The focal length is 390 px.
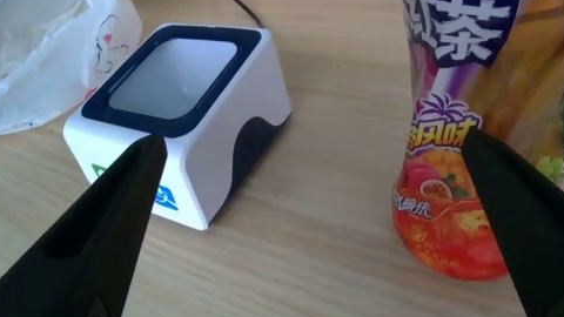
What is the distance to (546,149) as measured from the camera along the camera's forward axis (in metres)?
0.120

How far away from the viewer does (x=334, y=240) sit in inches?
7.53

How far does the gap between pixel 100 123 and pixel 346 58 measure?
7.37 inches

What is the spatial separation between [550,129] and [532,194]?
0.124ft

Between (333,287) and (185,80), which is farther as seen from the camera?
(185,80)

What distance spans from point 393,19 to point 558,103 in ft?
0.805

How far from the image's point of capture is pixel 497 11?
89mm

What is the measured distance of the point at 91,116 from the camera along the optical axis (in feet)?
0.698

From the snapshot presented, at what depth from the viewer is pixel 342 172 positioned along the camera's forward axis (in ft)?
0.726

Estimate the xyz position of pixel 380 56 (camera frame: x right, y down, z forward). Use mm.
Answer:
(76, -78, 294)

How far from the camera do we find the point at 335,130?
24.8 centimetres

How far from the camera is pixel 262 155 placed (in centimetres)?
24.8

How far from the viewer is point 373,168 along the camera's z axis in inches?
8.54

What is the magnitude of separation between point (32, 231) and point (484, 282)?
0.790 feet

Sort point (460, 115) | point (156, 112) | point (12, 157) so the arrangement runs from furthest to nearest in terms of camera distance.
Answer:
point (12, 157)
point (156, 112)
point (460, 115)

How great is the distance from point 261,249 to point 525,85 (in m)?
0.140

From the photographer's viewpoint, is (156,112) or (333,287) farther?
(156,112)

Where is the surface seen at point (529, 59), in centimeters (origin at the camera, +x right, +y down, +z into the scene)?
(6.4, -2.6, 9.7)

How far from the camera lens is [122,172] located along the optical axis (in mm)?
98

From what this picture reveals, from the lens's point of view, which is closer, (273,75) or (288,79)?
(273,75)

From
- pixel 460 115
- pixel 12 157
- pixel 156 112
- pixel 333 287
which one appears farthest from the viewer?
pixel 12 157

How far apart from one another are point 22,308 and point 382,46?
291 millimetres

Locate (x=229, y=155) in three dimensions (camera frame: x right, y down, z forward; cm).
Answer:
(-2.8, -0.1, 21.1)
